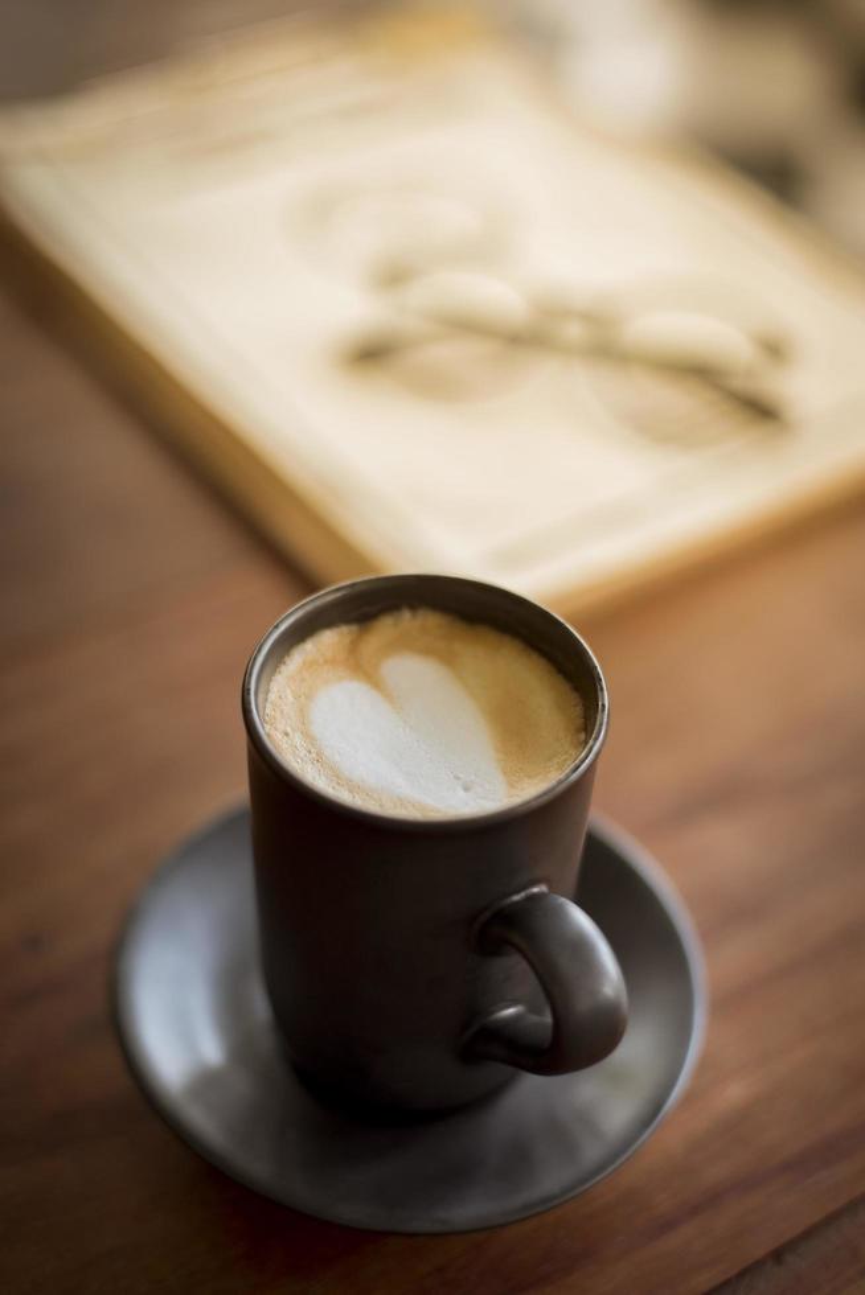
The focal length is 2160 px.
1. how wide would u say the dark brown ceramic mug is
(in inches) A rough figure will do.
3 in.
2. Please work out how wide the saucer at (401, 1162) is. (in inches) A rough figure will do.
5 in.
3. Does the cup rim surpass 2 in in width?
Yes.
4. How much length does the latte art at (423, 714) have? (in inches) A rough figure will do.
3 in.
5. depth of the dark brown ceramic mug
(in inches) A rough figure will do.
18 in.
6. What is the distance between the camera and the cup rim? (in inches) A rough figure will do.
18 in.
